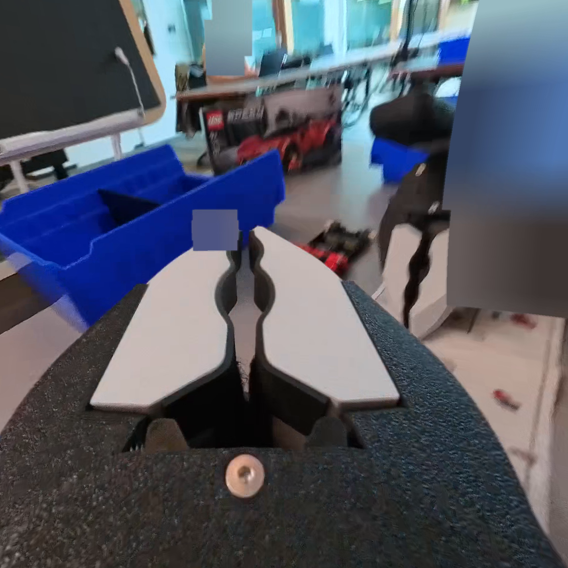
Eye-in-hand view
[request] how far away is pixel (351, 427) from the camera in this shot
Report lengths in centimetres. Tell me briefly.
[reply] The estimated depth of pixel (351, 427) from the camera is 7 centimetres.
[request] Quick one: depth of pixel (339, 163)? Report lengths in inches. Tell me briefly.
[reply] Seen from the camera, pixel (339, 163) lies at a depth of 26 inches.
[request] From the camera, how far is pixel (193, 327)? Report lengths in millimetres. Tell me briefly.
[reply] Pixel (193, 327) is at a depth of 81 millimetres.
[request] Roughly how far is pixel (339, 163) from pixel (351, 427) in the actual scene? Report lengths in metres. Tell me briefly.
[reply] In the real scene, pixel (339, 163) and pixel (351, 427) are separated by 0.65 metres, point to point.
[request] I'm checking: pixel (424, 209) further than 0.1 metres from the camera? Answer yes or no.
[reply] yes
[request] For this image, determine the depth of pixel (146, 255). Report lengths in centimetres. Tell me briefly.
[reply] Pixel (146, 255) has a depth from the camera of 27 centimetres.
